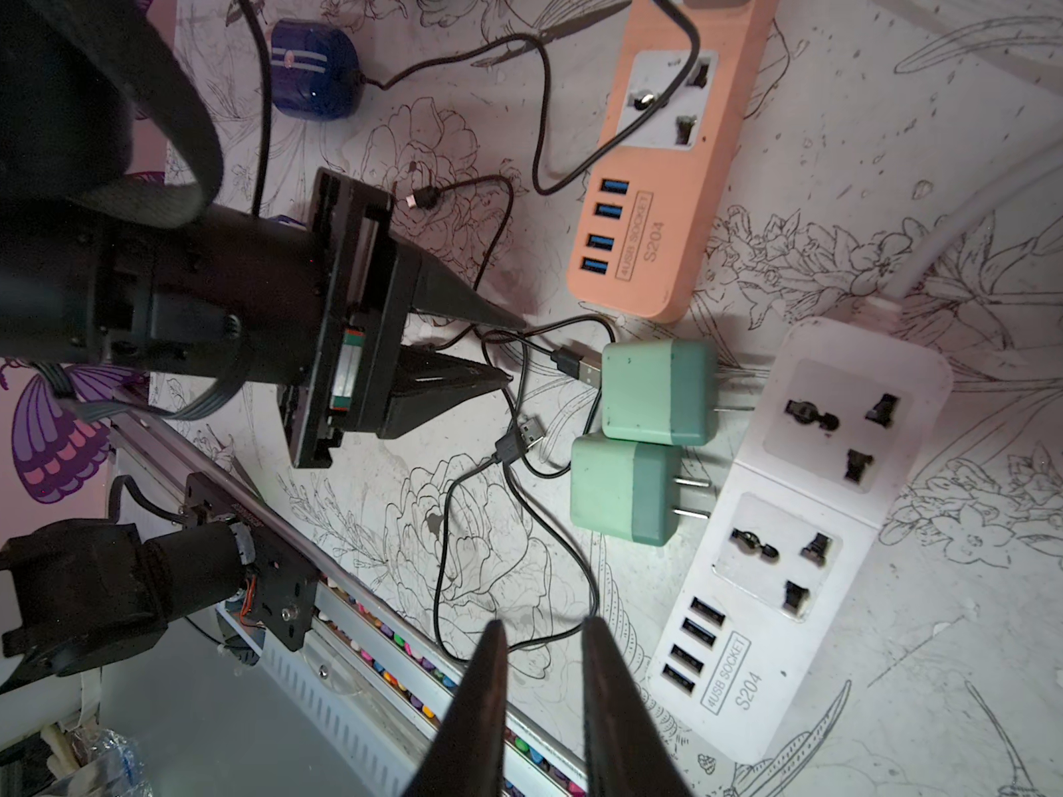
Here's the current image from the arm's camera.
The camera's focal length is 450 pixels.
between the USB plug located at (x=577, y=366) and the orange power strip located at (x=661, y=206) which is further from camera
USB plug
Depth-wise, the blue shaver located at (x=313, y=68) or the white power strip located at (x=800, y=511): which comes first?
white power strip
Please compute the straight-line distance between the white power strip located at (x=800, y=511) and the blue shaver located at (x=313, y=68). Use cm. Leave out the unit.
35.8
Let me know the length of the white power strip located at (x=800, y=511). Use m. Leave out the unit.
0.171
